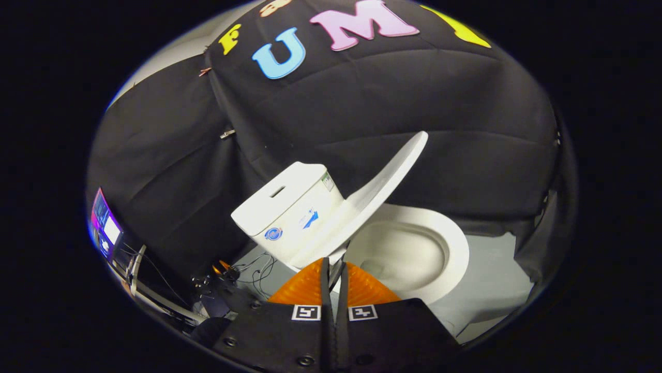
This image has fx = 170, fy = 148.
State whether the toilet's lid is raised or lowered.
Partly raised

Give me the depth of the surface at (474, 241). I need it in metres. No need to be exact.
Around 0.64 meters.

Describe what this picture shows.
A fisheye view from a gripper with orange fingers shows a white toilet in front of black fabric decorated with colourful letters, with a lit screen off to the left.

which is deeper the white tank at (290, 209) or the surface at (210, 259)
The surface at (210, 259).

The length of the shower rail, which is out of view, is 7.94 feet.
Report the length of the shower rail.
The shower rail is 7.94 feet long.

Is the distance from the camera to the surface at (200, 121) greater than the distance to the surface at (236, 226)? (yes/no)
No.

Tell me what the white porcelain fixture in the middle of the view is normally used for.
It is a toilet, used for disposing of human waste by flushing it away.

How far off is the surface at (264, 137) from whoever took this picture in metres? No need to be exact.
Around 1.02 meters.

